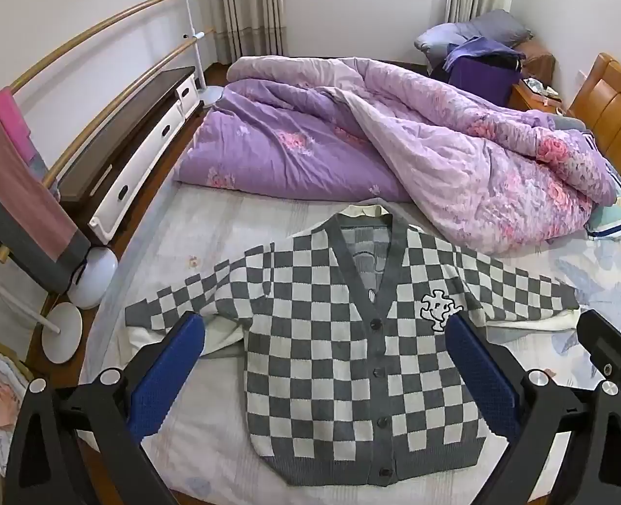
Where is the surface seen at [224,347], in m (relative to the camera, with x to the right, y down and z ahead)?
(-0.206, 0.229, 0.667)

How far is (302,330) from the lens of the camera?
66.0cm

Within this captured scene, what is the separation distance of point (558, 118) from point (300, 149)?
142.4 centimetres

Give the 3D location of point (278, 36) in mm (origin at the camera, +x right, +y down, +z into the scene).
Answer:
(-349, -2151, 2416)

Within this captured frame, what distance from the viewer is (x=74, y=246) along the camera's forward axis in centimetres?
110.1

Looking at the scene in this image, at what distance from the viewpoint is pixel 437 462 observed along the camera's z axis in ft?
1.58

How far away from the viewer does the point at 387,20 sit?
219.6cm

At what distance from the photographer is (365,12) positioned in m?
2.17

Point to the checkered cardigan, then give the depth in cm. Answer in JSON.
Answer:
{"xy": [354, 355], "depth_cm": 63.1}

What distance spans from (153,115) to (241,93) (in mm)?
958

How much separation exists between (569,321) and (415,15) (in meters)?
2.92

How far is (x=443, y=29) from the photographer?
1830mm

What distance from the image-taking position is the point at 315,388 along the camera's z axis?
1.929 ft

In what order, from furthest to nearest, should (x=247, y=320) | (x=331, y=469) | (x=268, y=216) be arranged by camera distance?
(x=268, y=216), (x=247, y=320), (x=331, y=469)

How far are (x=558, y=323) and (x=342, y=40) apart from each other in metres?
3.03

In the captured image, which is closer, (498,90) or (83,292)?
(83,292)

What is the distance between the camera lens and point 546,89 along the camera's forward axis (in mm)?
1396

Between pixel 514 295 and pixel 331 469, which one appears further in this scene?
pixel 514 295
